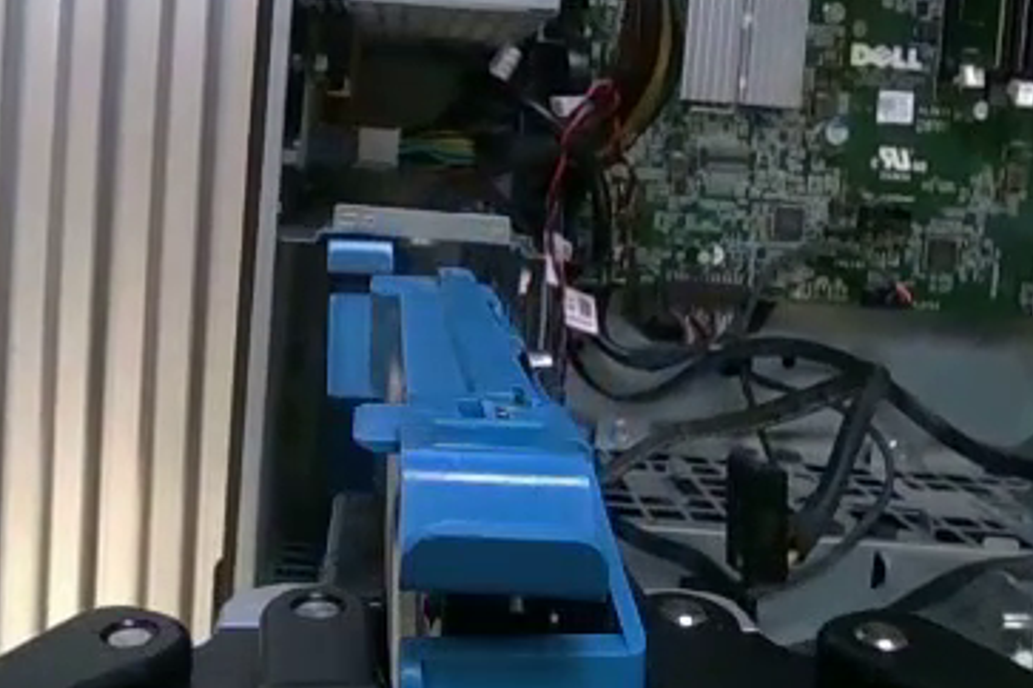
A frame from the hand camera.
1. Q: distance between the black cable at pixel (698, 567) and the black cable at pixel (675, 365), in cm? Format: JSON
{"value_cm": 10.4}
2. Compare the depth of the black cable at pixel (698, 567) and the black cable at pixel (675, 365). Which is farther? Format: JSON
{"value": "black cable at pixel (675, 365)"}
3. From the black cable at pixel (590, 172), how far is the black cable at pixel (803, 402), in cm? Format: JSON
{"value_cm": 13.3}
